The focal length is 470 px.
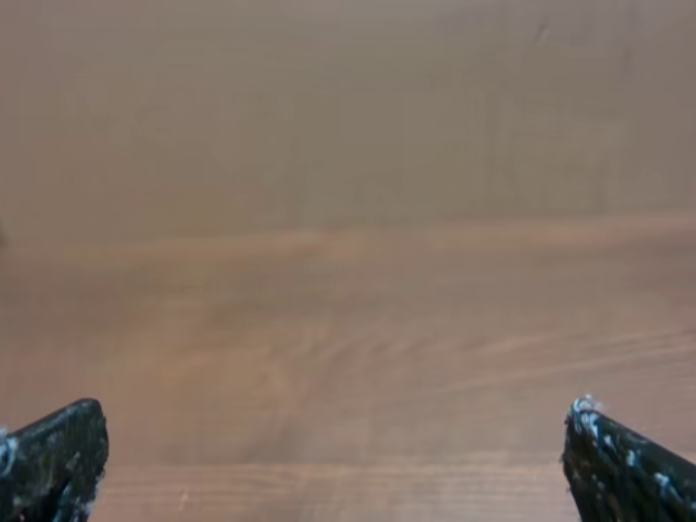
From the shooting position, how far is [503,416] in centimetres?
32.4

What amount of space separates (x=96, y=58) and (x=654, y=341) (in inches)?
25.32

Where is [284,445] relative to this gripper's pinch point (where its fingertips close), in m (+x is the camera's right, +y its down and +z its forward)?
(-0.040, 0.090, 0.219)

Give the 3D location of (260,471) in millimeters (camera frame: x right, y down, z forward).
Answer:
(-56, 134, 297)

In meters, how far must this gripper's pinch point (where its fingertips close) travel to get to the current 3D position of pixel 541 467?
0.243

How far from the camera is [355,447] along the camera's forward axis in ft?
1.014

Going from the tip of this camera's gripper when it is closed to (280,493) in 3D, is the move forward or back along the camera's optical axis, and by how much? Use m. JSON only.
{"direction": "forward", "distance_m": 0.187}

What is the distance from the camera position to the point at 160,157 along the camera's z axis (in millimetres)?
591

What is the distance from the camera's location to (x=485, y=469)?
0.288 m

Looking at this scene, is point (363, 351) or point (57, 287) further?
point (57, 287)

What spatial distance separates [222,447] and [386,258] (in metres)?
0.290

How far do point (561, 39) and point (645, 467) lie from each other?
0.574 m

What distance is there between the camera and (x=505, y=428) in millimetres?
315

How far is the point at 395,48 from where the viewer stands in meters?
0.537

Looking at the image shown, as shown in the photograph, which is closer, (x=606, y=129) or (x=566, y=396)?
(x=566, y=396)

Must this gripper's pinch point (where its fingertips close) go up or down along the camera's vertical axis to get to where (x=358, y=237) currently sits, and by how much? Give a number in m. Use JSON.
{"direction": "up", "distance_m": 0.064}

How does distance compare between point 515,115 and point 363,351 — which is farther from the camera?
point 515,115

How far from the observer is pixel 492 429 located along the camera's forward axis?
1.031 ft

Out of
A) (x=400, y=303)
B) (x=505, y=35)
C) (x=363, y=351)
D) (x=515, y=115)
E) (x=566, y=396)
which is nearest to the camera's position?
(x=566, y=396)

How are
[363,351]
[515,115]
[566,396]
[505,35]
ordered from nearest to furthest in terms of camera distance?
[566,396], [363,351], [505,35], [515,115]

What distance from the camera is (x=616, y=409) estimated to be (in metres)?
0.323

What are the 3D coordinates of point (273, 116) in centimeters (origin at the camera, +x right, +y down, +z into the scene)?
(-9.1, -17.5, 56.9)

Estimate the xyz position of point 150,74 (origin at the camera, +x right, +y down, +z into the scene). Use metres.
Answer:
(-0.234, -0.220, 0.550)

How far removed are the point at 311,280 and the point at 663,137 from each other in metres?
0.467

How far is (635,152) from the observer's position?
23.10 inches

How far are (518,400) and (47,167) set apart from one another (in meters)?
0.614

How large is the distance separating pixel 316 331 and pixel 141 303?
0.202 metres
